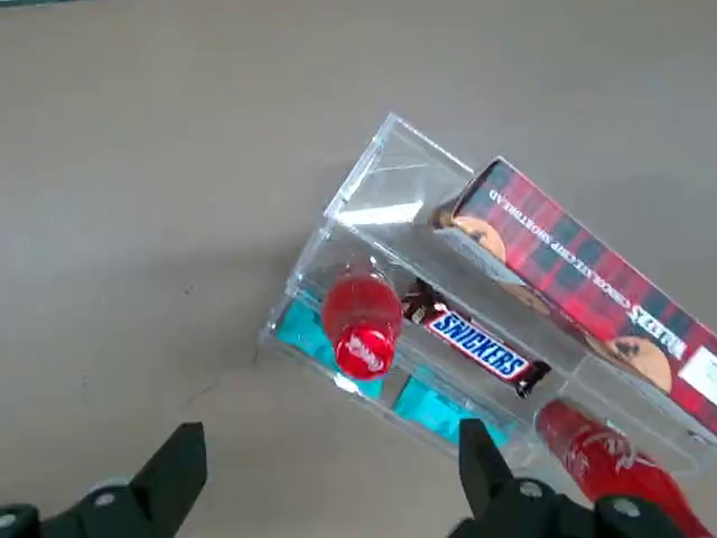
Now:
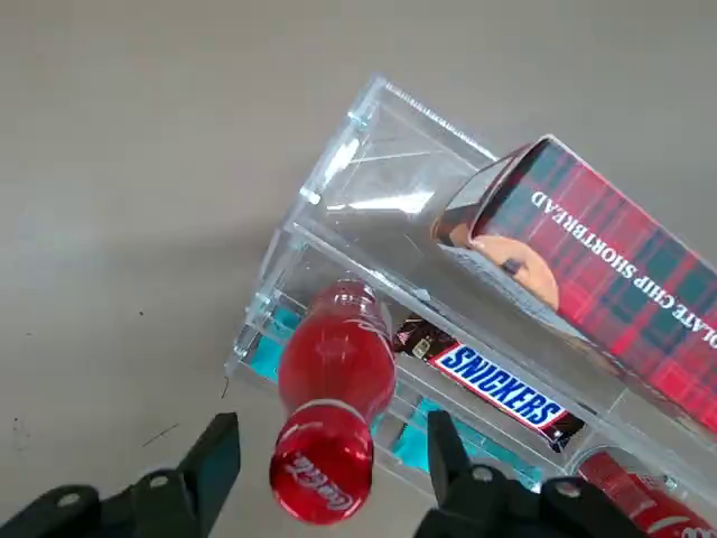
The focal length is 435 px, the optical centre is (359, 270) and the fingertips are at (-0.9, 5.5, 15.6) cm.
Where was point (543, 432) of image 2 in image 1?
[512, 382]
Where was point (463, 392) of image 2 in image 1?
[450, 351]
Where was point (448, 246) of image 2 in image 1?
[439, 229]
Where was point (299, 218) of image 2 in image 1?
[336, 209]
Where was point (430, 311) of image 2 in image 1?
[426, 280]
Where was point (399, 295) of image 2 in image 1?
[404, 267]
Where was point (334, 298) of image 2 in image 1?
[357, 271]
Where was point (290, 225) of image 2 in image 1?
[328, 214]
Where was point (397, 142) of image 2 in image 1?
[402, 158]
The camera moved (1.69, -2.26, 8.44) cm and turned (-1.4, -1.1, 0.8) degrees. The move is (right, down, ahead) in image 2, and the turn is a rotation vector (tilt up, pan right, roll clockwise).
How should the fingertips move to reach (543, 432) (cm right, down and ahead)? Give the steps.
In image 1: (512, 382)
Lens distortion: small
Without the rotation = (512, 382) rotated by (1.4, 1.1, -0.8) degrees = (522, 369)
Disparity in y = 369 − 432 = -63 px
Pixels from centre = 369 − 270 = 99 px
Depth = (focal length × move down − pixels from centre × move ahead) ÷ disparity = (435 × (-2.26) − 99 × 8.44) ÷ (-63) = (-983.1 − 835.56) ÷ (-63) = -1818.66 ÷ (-63) = 28.9 cm
Right of the camera = (x − centre x) × depth ÷ focal length = (543 − 359) × 28.9 ÷ 435 = 12.2 cm
Down from the camera = (y − centre y) × depth ÷ focal length = (432 − 270) × 28.9 ÷ 435 = 10.8 cm
From the fingertips = (right, down, depth) − fingertips = (12.2, 10.8, 28.9) − (-0.9, 5.5, 15.6) = (13.1, 5.3, 13.3) cm
If I closed now, would that point be between the fingertips? no
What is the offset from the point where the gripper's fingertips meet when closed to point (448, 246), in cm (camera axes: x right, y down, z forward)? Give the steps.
In image 1: (439, 229)
Lens distortion: small
Without the rotation = (439, 229) rotated by (1.4, 1.1, -0.8) degrees = (447, 217)
Disparity in y = 217 − 246 = -29 px
Pixels from centre = 217 − 270 = -53 px
Depth = (focal length × move down − pixels from centre × move ahead) ÷ disparity = (435 × (-2.26) − (-53) × 8.44) ÷ (-29) = (-983.1 − (-447.32)) ÷ (-29) = -535.78 ÷ (-29) = 18.5 cm
Right of the camera = (x − centre x) × depth ÷ focal length = (448 − 359) × 18.5 ÷ 435 = 3.8 cm
Down from the camera = (y − centre y) × depth ÷ focal length = (246 − 270) × 18.5 ÷ 435 = -1.0 cm
From the fingertips = (right, down, depth) − fingertips = (3.8, -1.0, 18.5) − (-0.9, 5.5, 15.6) = (4.7, -6.5, 2.9) cm
If I closed now, would that point be between the fingertips? no
